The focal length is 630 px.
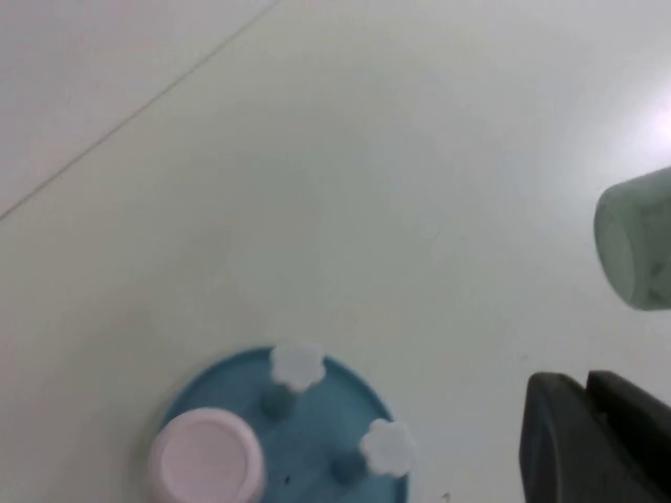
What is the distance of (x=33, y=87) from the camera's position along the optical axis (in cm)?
49.5

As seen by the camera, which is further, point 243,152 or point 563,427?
point 243,152

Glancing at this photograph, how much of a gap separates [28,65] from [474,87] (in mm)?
446

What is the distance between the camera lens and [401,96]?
2.214 ft

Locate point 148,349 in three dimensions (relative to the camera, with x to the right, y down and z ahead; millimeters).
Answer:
(-146, 72, 508)

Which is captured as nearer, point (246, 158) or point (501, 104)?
point (246, 158)

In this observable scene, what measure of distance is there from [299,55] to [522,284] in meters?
0.330

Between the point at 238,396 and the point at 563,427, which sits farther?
the point at 238,396

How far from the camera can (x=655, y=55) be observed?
0.789 metres

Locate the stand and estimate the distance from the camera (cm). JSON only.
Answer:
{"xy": [316, 430], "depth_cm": 49.9}

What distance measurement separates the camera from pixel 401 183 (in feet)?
2.053

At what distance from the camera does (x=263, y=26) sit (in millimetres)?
680

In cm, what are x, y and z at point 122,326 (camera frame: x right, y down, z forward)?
(-16.8, 5.4, 51.2)

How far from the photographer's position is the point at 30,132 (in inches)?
20.31

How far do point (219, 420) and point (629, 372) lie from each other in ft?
1.324

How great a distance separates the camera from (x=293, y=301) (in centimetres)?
54.9

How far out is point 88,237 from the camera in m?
0.539

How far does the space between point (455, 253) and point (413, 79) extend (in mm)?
212
